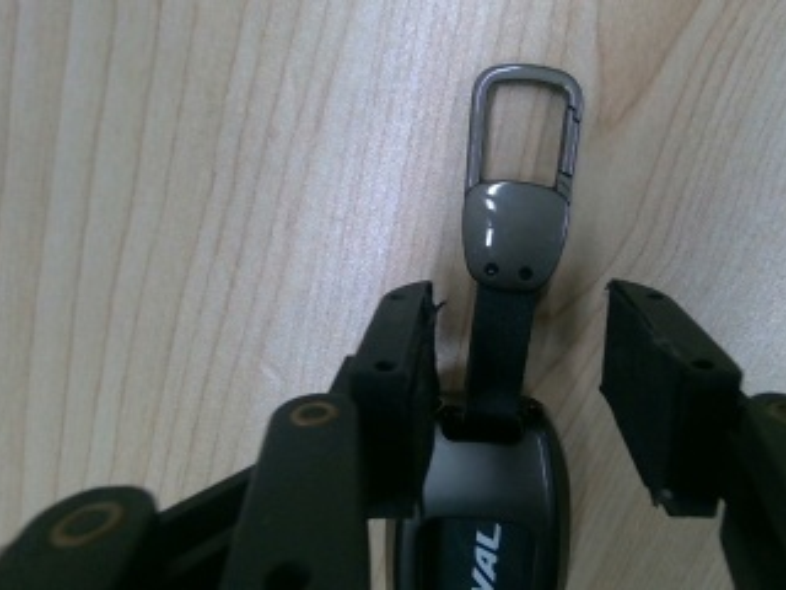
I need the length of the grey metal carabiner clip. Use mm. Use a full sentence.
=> Tip to tip, the grey metal carabiner clip measures about 43 millimetres.
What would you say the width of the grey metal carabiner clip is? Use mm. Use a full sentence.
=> Measured across, the grey metal carabiner clip comes to 20 millimetres.
